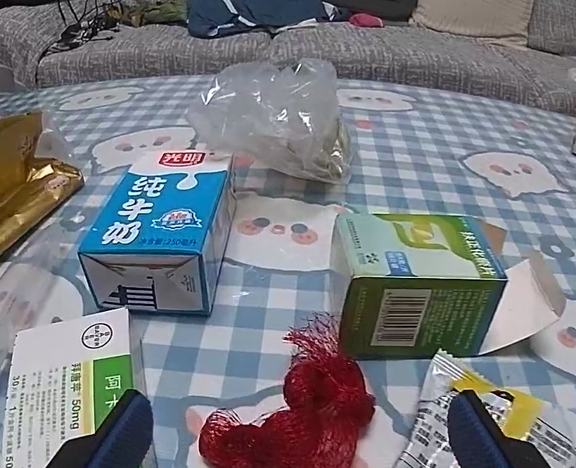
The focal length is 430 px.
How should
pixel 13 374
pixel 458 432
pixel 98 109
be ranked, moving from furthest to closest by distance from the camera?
pixel 98 109
pixel 13 374
pixel 458 432

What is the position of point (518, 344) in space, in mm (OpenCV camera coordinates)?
(124, 57, 204)

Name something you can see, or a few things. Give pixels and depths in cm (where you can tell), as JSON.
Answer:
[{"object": "red mesh net", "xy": [294, 438]}, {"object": "blue milk carton", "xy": [160, 234], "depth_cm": 20.3}, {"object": "grey sofa", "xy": [294, 37], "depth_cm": 101.7}, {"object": "white medicine box", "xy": [76, 389], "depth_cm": 15.4}, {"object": "green box", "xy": [420, 283], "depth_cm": 17.6}, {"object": "clear plastic bag", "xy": [273, 115]}]

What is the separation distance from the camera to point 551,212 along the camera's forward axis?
0.314m

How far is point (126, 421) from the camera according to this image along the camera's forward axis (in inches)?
3.52

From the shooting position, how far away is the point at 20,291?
0.231m

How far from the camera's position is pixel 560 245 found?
27.7 cm

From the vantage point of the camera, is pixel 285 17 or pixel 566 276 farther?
pixel 285 17

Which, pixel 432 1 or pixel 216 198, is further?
pixel 432 1

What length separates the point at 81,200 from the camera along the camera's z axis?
310mm

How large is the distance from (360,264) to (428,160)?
22.6cm

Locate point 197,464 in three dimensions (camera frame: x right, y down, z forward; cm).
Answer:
(-3.8, 9.2, 15.4)

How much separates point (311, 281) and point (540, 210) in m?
0.213

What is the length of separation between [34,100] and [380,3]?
109.1 centimetres

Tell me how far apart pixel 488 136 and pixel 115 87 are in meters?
0.471

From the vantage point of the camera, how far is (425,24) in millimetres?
1236

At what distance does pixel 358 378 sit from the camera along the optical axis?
0.169 metres

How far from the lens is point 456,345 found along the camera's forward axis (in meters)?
0.195
